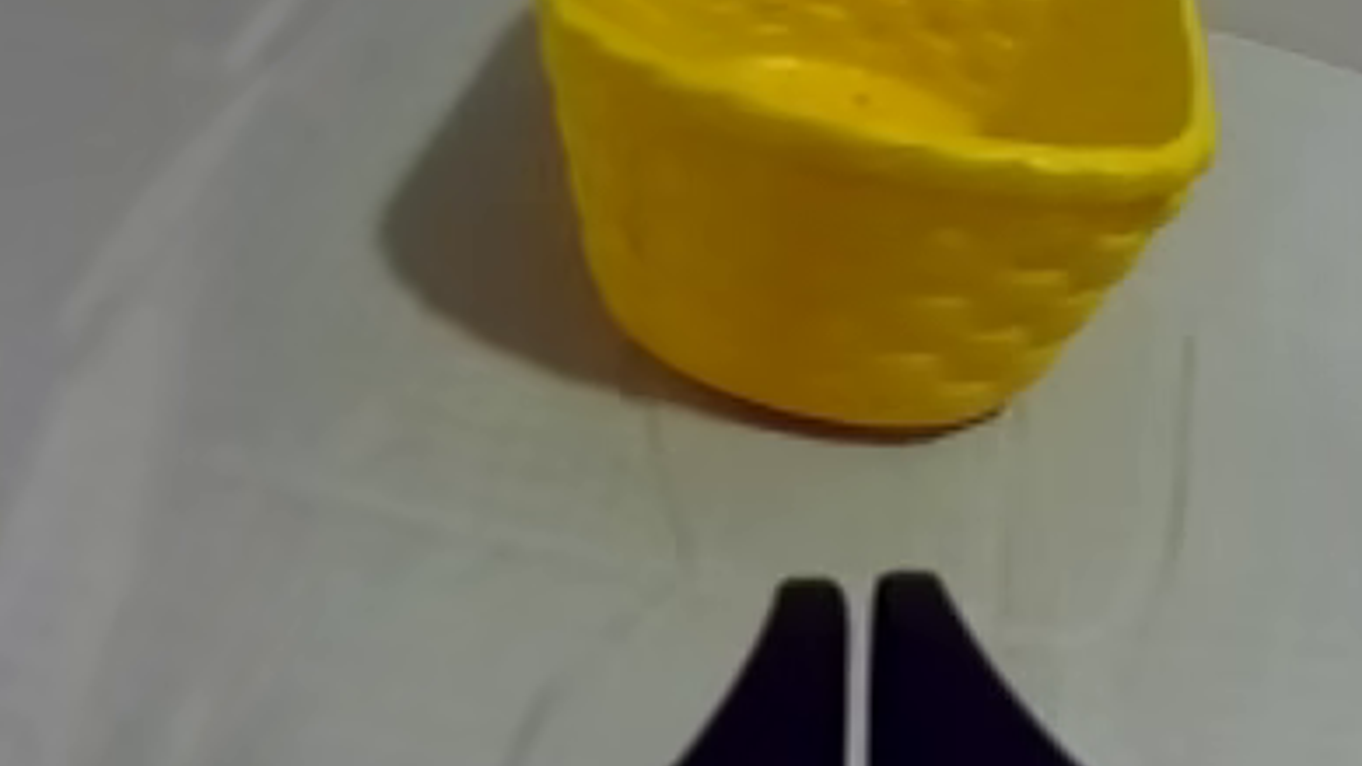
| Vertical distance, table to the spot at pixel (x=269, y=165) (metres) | 0.00 |
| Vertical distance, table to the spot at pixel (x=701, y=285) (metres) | 0.05 |
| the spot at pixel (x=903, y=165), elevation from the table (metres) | 0.11 |
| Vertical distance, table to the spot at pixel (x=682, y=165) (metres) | 0.09 |
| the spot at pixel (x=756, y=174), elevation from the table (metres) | 0.09 |
